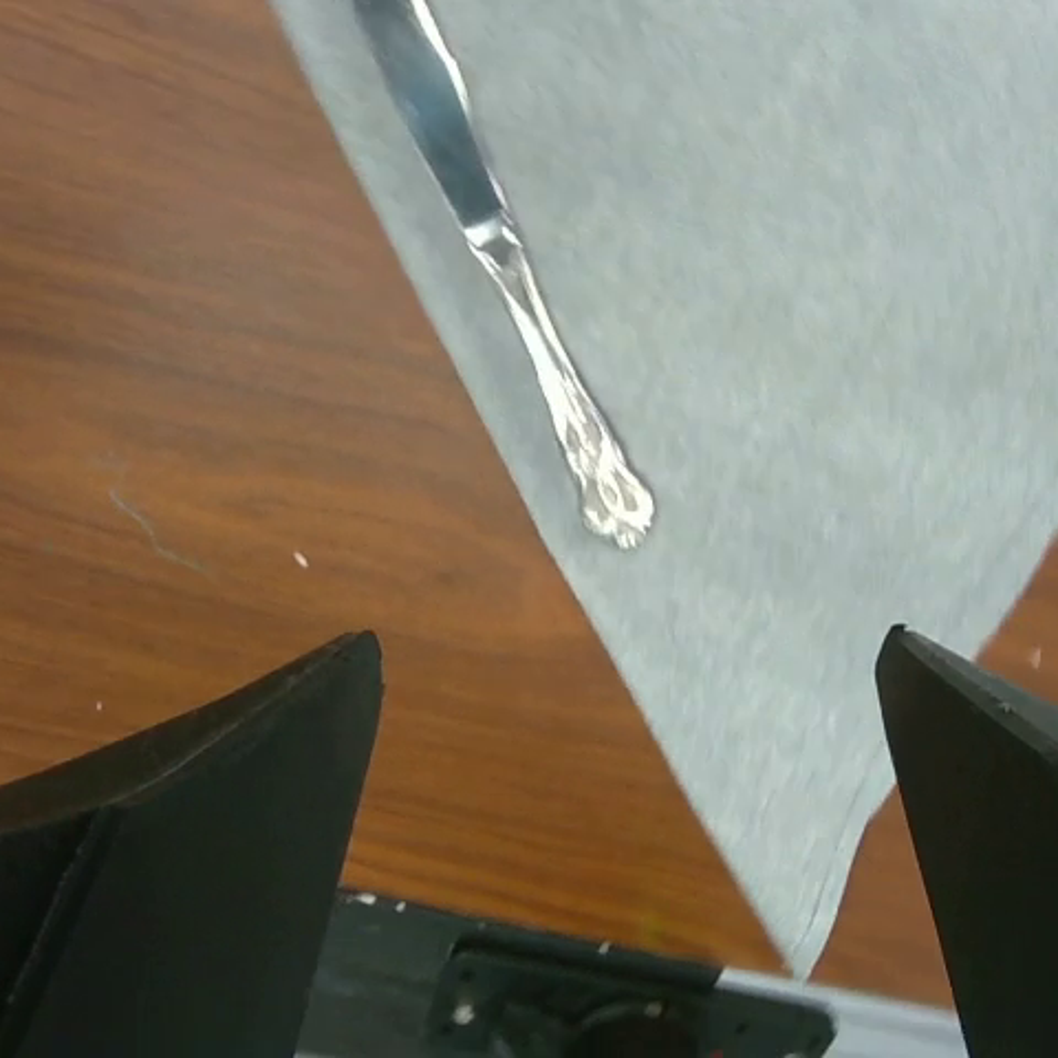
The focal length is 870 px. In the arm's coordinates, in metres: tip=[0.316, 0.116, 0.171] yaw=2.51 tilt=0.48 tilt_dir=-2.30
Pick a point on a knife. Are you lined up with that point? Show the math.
Knife: pixel (413, 56)
Spot straight below the gripper: (607, 410)
Offset right in the picture ≈ -0.054 m
Offset up in the picture ≈ 0.106 m
Picture right, in the arm's axes = (cos(yaw), sin(yaw)) = (cos(2.51), sin(2.51)) = (-0.807, 0.590)
Picture up, in the arm's axes = (-sin(yaw), cos(yaw)) = (-0.590, -0.807)
Move = offset right · picture right + offset up · picture up = -0.054 · (-0.807, 0.590) + 0.106 · (-0.590, -0.807) = (-0.019, -0.117) m
Target = tip + move = (0.316, 0.116) + (-0.019, -0.117) = (0.297, -0.001) m
Distance to move = √((-0.019)² + (-0.117)²) = 0.119 m
Lined up (within 0.02 m)? 0.119 ≥ 0.02, so no
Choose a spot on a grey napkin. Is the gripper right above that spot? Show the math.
Grey napkin: pixel (873, 258)
Spot straight below the gripper: (607, 410)
Offset right in the picture ≈ 0.086 m
Offset up in the picture ≈ 0.050 m
Picture right, in the arm's axes = (cos(yaw), sin(yaw)) = (cos(2.51), sin(2.51)) = (-0.807, 0.590)
Picture up, in the arm's axes = (-sin(yaw), cos(yaw)) = (-0.590, -0.807)
Move = offset right · picture right + offset up · picture up = 0.086 · (-0.807, 0.590) + 0.050 · (-0.590, -0.807) = (-0.099, 0.010) m
Target = tip + move = (0.316, 0.116) + (-0.099, 0.010) = (0.217, 0.126) m
Distance to move = √((-0.099)² + 0.010²) = 0.100 m
Lined up (within 0.02 m)? 0.100 ≥ 0.02, so no
